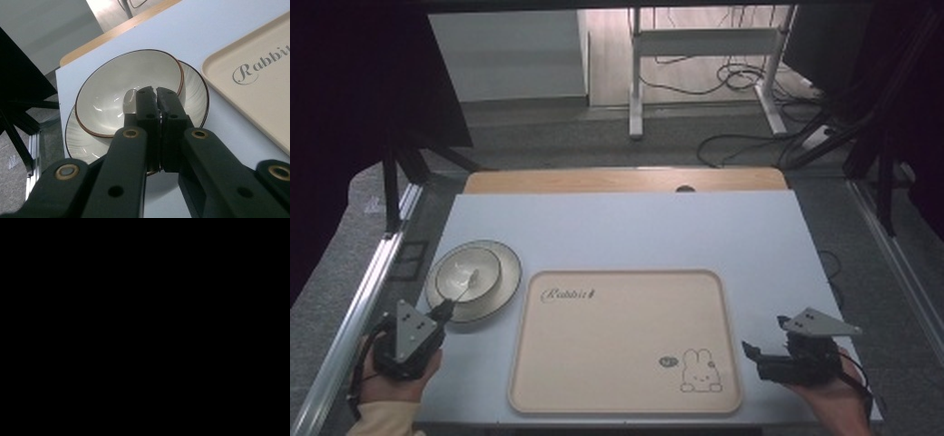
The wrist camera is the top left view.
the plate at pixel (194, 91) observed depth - 9.3 inches
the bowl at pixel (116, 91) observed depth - 9.4 inches
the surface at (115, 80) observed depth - 9.4 inches
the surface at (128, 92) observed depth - 9.2 inches
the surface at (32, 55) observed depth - 64.4 inches
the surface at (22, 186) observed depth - 45.0 inches
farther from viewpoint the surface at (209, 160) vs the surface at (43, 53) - The surface at (43, 53)
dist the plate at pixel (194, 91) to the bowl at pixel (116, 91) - 3.7 inches
